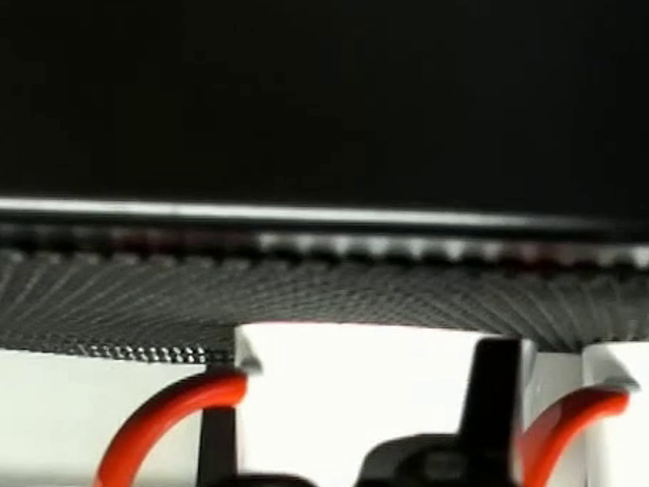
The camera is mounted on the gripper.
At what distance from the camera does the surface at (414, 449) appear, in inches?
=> Approximately 5 inches.
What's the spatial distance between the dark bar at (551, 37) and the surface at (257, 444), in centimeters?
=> It comes to 19 centimeters.
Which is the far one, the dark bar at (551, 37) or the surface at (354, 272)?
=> The surface at (354, 272).
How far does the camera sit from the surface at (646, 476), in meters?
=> It's roughly 0.27 meters from the lens.
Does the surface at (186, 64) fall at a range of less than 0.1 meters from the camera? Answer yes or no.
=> no
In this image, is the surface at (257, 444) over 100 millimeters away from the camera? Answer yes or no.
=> yes
